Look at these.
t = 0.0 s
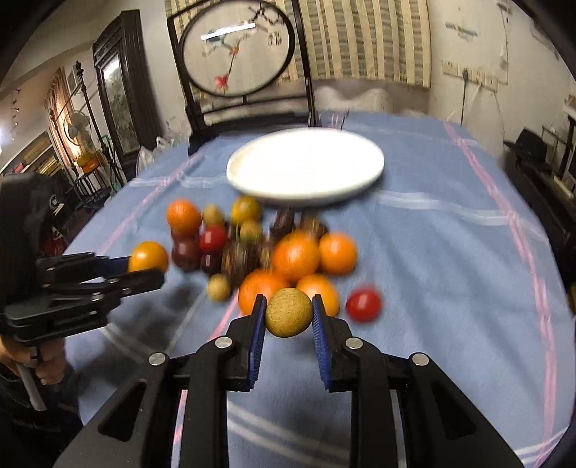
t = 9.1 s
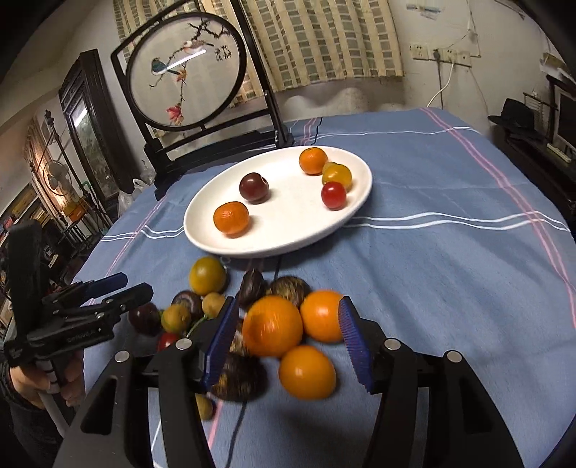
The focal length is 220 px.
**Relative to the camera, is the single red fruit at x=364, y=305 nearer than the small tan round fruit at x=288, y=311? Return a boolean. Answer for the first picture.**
false

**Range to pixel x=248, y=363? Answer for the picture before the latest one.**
The depth at pixel x=248, y=363 is 7.0cm.

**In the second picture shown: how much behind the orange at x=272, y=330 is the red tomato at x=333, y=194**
The additional distance from the camera to the red tomato at x=333, y=194, beyond the orange at x=272, y=330, is 11.3cm.

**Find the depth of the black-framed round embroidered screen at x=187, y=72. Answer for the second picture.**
The black-framed round embroidered screen at x=187, y=72 sits 33.3cm from the camera.

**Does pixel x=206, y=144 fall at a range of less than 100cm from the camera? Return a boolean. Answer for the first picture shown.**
true

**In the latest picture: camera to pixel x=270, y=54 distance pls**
From the lens, pixel x=270, y=54 is about 73.8cm away.

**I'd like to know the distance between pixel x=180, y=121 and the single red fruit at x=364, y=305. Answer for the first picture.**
Measured point to point, pixel x=180, y=121 and the single red fruit at x=364, y=305 are 175.8cm apart.

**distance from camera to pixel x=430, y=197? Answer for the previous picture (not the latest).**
Pixel x=430, y=197 appears at a camera distance of 27.3cm.

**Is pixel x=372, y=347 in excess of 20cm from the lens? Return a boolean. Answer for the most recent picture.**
false

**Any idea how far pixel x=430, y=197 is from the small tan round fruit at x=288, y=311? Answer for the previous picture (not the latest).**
A string stretched from pixel x=430, y=197 to the small tan round fruit at x=288, y=311 would measure 28.5cm.

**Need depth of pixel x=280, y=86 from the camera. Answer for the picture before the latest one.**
The depth of pixel x=280, y=86 is 89.2cm.

